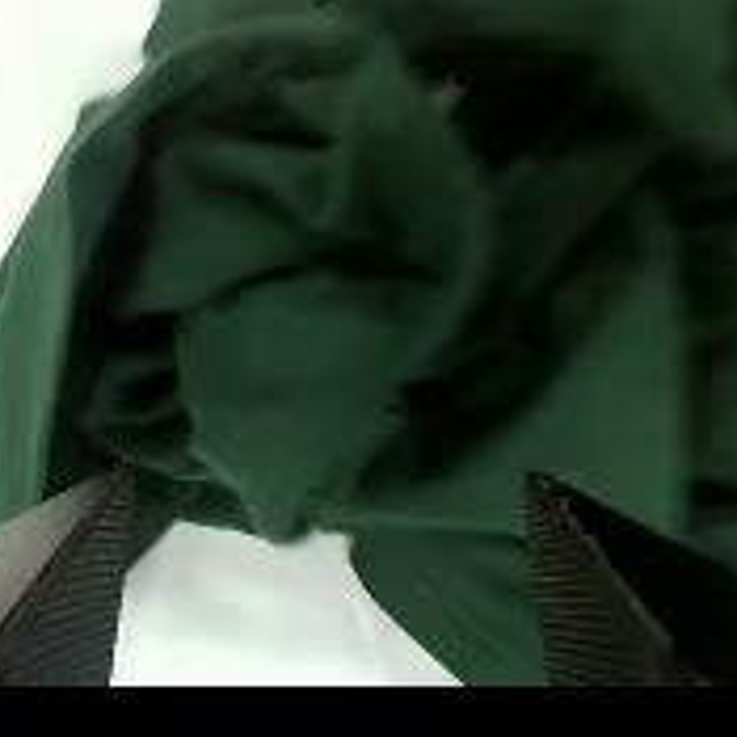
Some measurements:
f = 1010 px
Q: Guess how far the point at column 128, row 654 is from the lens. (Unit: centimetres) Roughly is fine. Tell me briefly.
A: Depth: 29 centimetres.
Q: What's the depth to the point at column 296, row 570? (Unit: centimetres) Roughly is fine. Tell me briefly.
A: 29 centimetres, roughly.
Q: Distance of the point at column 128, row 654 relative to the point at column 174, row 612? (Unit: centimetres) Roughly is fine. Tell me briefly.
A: 2 centimetres or so.
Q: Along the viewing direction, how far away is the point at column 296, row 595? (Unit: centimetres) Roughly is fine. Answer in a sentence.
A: The point at column 296, row 595 sits about 29 centimetres away.
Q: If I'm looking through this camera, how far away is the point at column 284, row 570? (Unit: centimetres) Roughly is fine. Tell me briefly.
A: Somewhere near 29 centimetres.
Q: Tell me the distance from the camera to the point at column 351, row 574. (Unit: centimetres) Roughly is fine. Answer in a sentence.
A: That's 29 centimetres.
